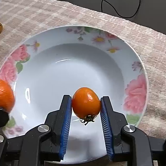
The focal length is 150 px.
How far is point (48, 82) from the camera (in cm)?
18.6
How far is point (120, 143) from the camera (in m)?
0.068
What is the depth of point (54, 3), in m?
0.332
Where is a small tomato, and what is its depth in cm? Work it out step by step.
Position in the image: (86, 105)
Endpoints: (76, 91), (95, 117)
Span in the image = sqrt((95 - 76)^2 + (117 - 91)^2) = 32 px
True span: about 2.5 cm
Depth = focal length * true span / span in the image = 150 * 2.5 / 32 = 11.7 cm
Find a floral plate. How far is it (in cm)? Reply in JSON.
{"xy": [134, 64], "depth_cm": 16.6}
